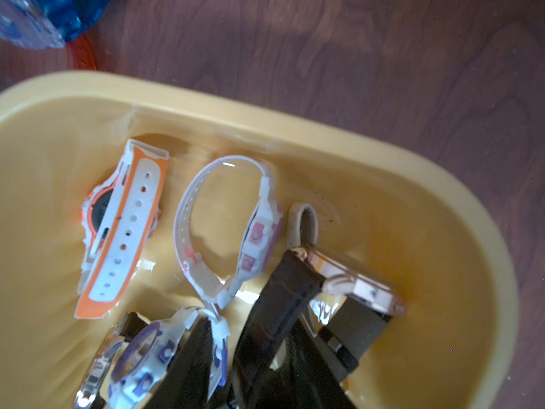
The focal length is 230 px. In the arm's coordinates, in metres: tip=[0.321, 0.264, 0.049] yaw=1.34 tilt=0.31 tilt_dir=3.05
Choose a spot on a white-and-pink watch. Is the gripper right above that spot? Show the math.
White-and-pink watch: pixel (255, 237)
Where the gripper would land: (254, 332)
Offset right in the image ~ 0.000 m
Offset up in the image ~ 0.036 m
Image right, in the arm's axes = (cos(yaw), sin(yaw)) = (cos(1.34), sin(1.34)) = (0.229, 0.973)
Image up, in the arm's axes = (-sin(yaw), cos(yaw)) = (-0.973, 0.229)
Move = offset right * image right + offset up * image up = 0.000 * (0.229, 0.973) + 0.036 * (-0.973, 0.229) = (-0.035, 0.008) m
Target = tip + move = (0.321, 0.264) + (-0.035, 0.008) = (0.286, 0.272) m
Length of the move = sqrt((-0.035)**2 + 0.008**2) = 0.036 m
Lined up (within 0.02 m)? 0.036 >= 0.02, so no
